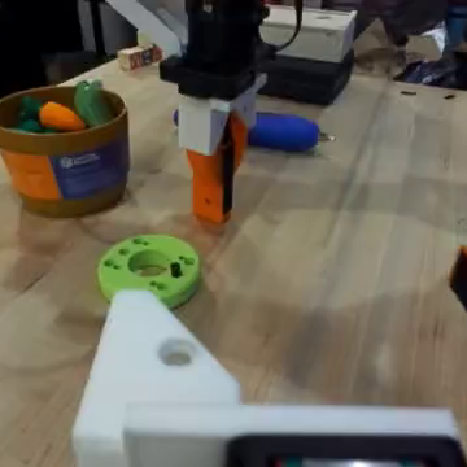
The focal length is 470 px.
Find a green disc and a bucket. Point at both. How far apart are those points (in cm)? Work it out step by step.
Green disc: at (151, 267), depth ≈ 43.5 cm
Bucket: at (61, 145), depth ≈ 44.3 cm
Offset across the image ≈ 14.2 cm
Depth offset = 44.3 - 43.5 = 0.8 cm
Distance = √(offset across the image² + depth offset²) = √(14.2² + 0.8²) = 14.2 cm
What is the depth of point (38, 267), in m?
0.44
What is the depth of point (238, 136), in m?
0.45
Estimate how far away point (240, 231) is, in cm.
49.3
